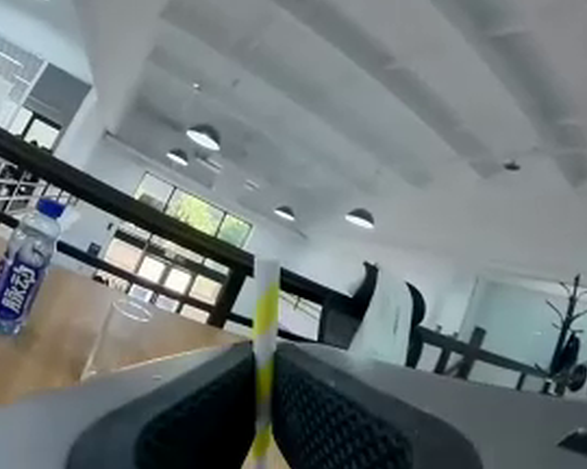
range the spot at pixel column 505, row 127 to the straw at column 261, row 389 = 4.8 metres
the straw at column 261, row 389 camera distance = 0.1 metres
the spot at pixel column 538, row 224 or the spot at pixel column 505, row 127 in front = The spot at pixel column 505, row 127
